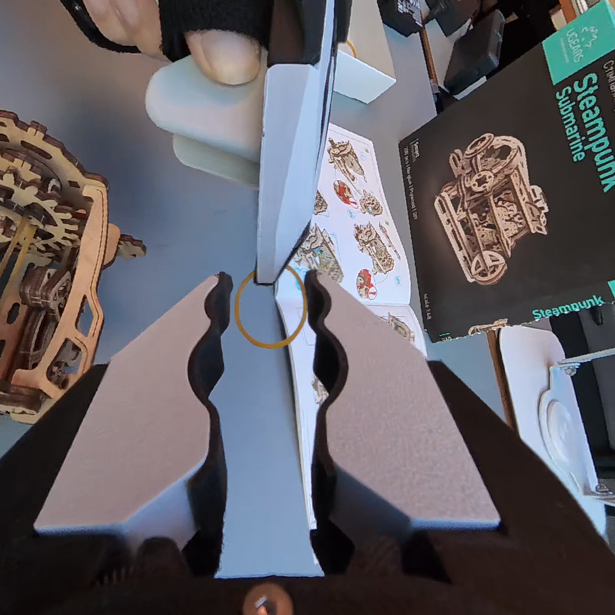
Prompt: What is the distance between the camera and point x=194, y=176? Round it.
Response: approx. 10 in

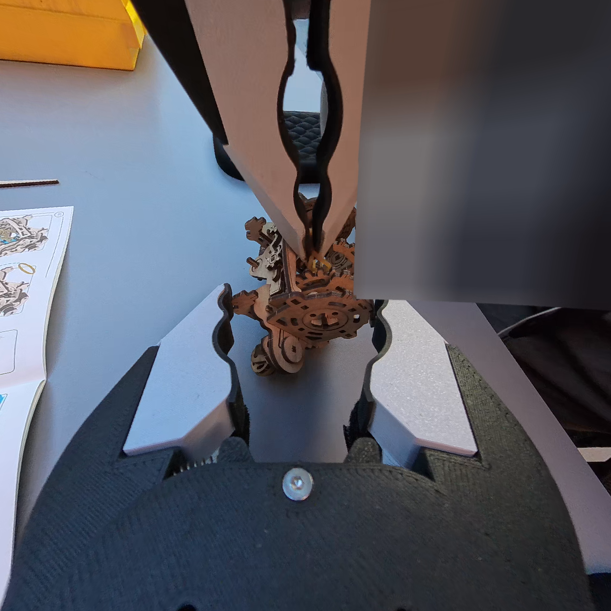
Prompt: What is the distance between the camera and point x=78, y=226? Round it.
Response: approx. 8 in

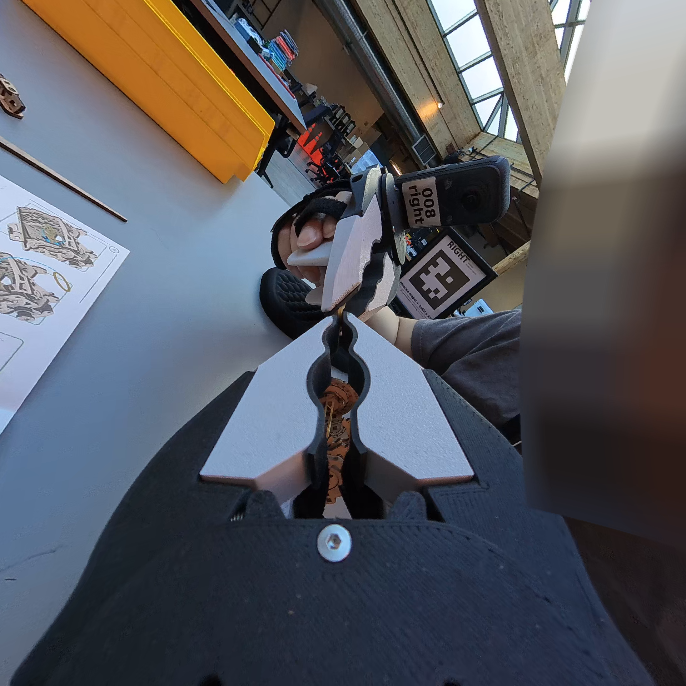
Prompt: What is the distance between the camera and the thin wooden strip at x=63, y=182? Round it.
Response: approx. 9 in

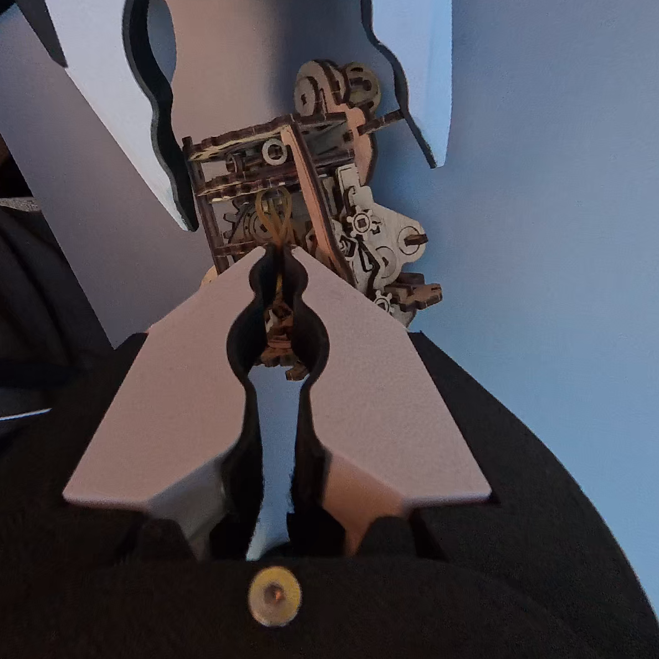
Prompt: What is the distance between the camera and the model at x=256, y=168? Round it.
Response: approx. 5 in

